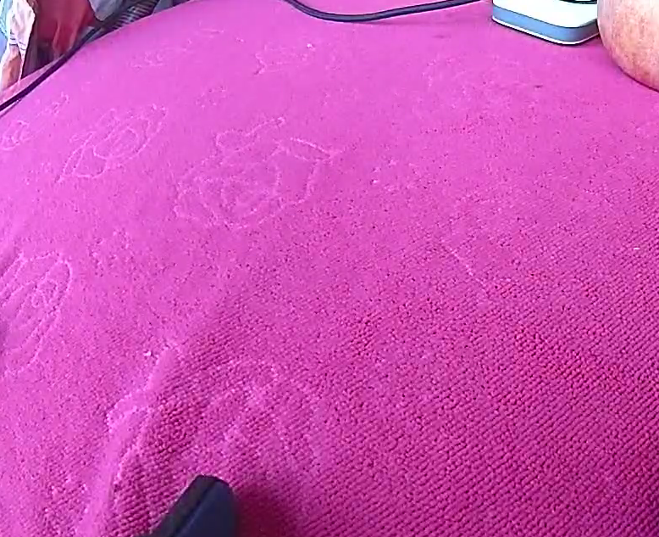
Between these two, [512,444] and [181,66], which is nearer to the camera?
[512,444]

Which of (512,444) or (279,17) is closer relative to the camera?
(512,444)

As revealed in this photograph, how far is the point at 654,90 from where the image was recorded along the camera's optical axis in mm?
204

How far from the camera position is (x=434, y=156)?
0.189 m

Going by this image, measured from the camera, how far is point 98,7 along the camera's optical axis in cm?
36.8

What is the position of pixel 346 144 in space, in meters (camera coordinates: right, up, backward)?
(0.005, 0.049, -0.204)

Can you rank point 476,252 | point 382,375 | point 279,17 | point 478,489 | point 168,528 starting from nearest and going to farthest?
point 168,528 → point 478,489 → point 382,375 → point 476,252 → point 279,17

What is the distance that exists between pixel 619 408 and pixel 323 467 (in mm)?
75

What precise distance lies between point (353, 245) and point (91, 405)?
0.096 m

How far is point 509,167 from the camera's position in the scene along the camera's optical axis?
0.178 metres

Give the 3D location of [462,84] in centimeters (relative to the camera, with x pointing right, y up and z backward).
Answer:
(5.7, 8.5, -22.3)

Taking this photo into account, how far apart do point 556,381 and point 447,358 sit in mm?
29

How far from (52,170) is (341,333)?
197 mm

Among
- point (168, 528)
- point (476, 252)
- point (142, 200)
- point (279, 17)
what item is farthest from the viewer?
point (279, 17)

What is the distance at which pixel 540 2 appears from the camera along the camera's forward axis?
0.251 metres

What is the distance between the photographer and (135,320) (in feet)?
0.533

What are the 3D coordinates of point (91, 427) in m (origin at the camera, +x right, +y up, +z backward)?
(-0.072, -0.043, -0.138)

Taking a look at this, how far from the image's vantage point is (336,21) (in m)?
0.298

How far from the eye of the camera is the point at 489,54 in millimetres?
242

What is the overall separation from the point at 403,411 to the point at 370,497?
0.023m

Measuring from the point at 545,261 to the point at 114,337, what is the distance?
0.137 meters

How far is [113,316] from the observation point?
16.5 cm

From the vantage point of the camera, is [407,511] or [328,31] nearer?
[407,511]
